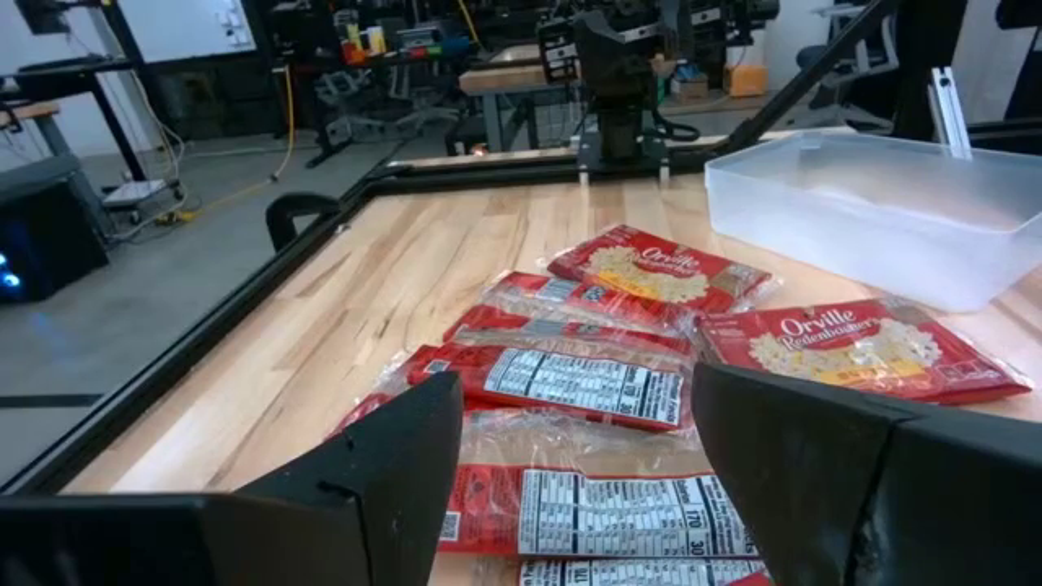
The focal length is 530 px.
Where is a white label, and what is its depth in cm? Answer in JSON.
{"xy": [668, 518], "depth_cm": 24.0}
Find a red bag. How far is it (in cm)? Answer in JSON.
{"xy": [870, 344], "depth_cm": 34.5}
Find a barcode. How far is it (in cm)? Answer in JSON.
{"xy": [559, 287], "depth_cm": 44.8}
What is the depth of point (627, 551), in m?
0.234
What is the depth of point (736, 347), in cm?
36.2
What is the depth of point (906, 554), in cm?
5.2
